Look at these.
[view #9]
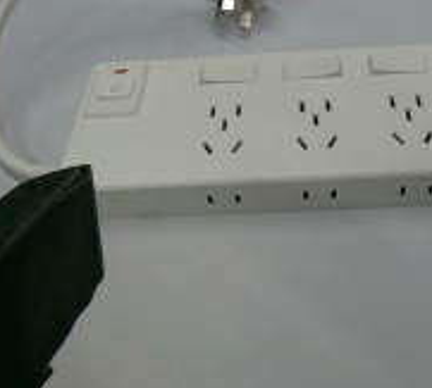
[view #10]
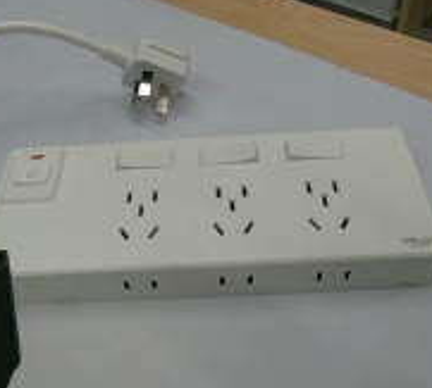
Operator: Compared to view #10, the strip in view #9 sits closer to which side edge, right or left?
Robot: right
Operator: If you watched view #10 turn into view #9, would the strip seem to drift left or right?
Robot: right
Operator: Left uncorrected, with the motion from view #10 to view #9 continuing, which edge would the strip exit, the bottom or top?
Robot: top
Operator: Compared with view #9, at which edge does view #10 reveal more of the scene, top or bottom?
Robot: top
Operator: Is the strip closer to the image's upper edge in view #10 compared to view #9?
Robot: no
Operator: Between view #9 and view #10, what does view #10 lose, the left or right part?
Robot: left
